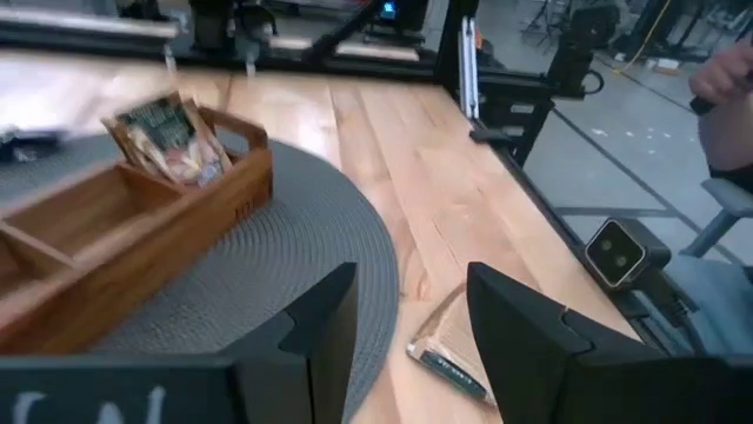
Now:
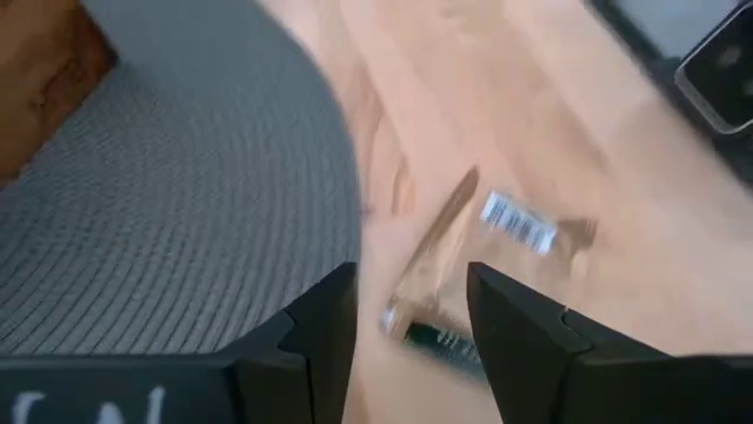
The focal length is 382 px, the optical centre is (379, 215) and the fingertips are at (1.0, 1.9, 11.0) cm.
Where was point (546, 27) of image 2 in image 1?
[515, 220]
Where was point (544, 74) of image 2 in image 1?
[511, 243]
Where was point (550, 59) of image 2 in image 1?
[515, 236]
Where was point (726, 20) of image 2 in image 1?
[602, 226]
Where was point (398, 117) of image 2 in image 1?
[423, 250]
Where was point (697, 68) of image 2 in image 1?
[593, 251]
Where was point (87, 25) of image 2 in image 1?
[270, 175]
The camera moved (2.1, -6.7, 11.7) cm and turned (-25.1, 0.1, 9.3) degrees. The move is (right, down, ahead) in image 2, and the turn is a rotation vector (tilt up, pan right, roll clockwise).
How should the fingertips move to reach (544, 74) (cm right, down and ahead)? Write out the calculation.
Same point in image 1: (511, 243)
Lens distortion: small
With the camera's turn undone = (511, 243) rotated by (25.1, -0.1, -9.3) degrees = (509, 45)
Disparity in x = 509 - 544 = -35 px
Pixels from centre = 509 - 379 = 130 px
Depth = (focal length * move right - pixels from centre * move ahead) / disparity = (382 * 2.1 - 130 * 11.7) / (-35) = (802.2 - 1521) / (-35) = -718.8 / (-35) = 20.5 cm
Right of the camera = (x - centre x) * depth / focal length = (544 - 379) * 20.5 / 382 = 8.9 cm
Down from the camera = (y - centre y) * depth / focal length = (74 - 215) * 20.5 / 382 = -7.6 cm
Offset = (right, down, depth) - fingertips = (8.9, -7.6, 20.5) - (1.0, 1.9, 11.0) = (7.9, -9.5, 9.5) cm
Would the fingertips close on that exact spot? no
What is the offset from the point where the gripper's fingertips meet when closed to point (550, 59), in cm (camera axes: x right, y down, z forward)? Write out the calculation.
Same point in image 1: (515, 236)
Lens distortion: small
With the camera's turn undone = (515, 236) rotated by (25.1, -0.1, -9.3) degrees = (514, 36)
Disparity in x = 514 - 550 = -36 px
Pixels from centre = 514 - 379 = 135 px
Depth = (focal length * move right - pixels from centre * move ahead) / disparity = (382 * 2.1 - 135 * 11.7) / (-36) = (802.2 - 1579.5) / (-36) = -777.3 / (-36) = 21.6 cm
Right of the camera = (x - centre x) * depth / focal length = (550 - 379) * 21.6 / 382 = 9.7 cm
Down from the camera = (y - centre y) * depth / focal length = (59 - 215) * 21.6 / 382 = -8.8 cm
Offset = (right, down, depth) - fingertips = (9.7, -8.8, 21.6) - (1.0, 1.9, 11.0) = (8.7, -10.7, 10.6) cm
Would the fingertips close on that exact spot? no
